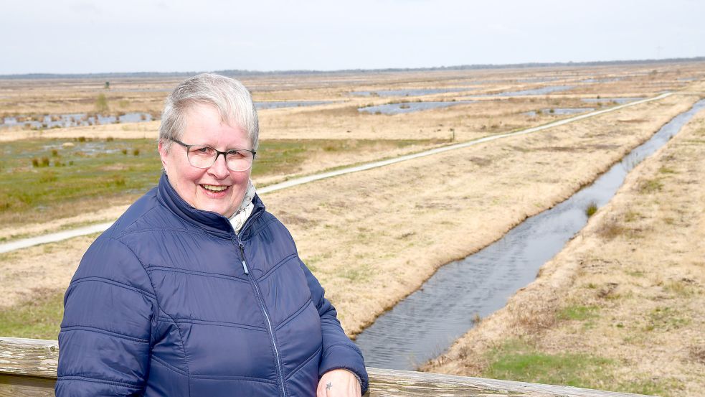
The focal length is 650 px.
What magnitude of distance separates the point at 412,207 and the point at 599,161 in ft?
47.4

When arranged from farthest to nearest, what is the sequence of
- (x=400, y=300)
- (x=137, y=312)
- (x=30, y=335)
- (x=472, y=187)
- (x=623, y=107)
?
(x=623, y=107), (x=472, y=187), (x=400, y=300), (x=30, y=335), (x=137, y=312)

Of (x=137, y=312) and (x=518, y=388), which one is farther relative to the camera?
(x=518, y=388)

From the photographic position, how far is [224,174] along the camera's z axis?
282 centimetres

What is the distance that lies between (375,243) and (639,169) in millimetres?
16390

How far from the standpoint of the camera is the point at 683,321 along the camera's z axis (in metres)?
11.9

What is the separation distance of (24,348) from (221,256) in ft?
4.31

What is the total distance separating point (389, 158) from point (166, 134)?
30.4m

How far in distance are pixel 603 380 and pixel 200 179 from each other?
28.6 feet

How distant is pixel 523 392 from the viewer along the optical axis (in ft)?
10.1

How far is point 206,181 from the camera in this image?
283cm

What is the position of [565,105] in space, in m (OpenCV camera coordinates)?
(22.99, -9.98, 70.19)

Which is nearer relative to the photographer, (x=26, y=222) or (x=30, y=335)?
(x=30, y=335)

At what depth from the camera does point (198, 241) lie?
8.68ft

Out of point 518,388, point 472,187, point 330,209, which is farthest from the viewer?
point 472,187

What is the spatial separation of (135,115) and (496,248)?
6824 centimetres

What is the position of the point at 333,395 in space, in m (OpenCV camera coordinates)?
(-0.08, 0.83, 2.76)

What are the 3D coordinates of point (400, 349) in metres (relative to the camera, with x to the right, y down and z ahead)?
(0.91, 2.85, 12.33)

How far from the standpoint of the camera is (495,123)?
178ft

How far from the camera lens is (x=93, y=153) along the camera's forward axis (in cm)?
3947

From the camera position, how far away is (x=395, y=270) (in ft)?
55.1

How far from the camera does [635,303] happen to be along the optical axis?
13109mm

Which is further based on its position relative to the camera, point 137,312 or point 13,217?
point 13,217
